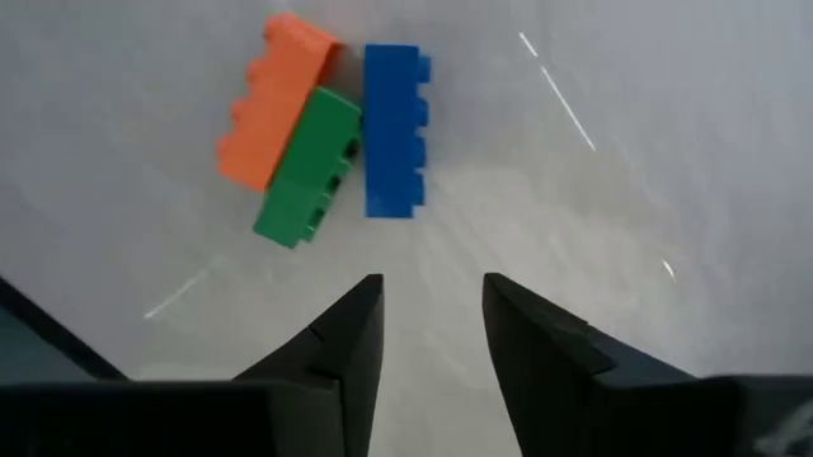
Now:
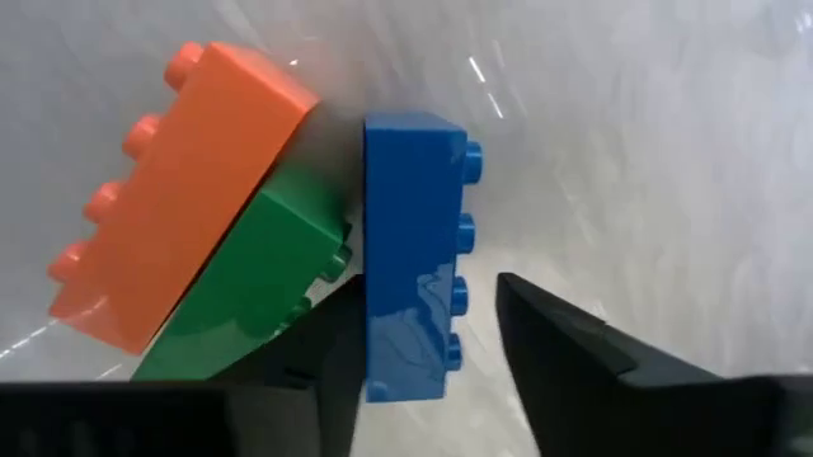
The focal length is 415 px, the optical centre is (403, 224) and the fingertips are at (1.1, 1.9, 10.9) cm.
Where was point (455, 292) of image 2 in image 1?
[417, 149]
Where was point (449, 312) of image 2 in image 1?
[414, 163]
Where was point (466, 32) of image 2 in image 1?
out of view
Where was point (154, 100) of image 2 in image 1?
[257, 49]
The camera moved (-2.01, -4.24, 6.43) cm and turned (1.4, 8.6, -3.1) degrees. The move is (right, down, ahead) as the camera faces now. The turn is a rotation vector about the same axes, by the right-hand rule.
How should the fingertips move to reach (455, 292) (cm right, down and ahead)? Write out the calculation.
Match in image 1: (417, 149)
Lens distortion: small
Without the rotation = (417, 149) rotated by (-1.4, -8.6, 3.1) degrees = (358, 158)
Disparity in y = 158 − 292 = -134 px
Pixels from centre = 158 − 224 = -66 px
Depth = (focal length × move down − pixels from centre × move ahead) / disparity = (415 × (-4.24) − (-66) × 6.43) / (-134) = (-1759.6 − (-424.38)) / (-134) = -1335.22 / (-134) = 10.0 cm
Right of the camera = (x − centre x) × depth / focal length = (455 − 403) × 10.0 / 415 = 1.3 cm
Down from the camera = (y − centre y) × depth / focal length = (292 − 224) × 10.0 / 415 = 1.6 cm
From the fingertips = (right, down, depth) − fingertips = (1.3, 1.6, 10.0) − (1.1, 1.9, 10.9) = (0.2, -0.3, -0.9) cm
Is that point where the fingertips would close? yes
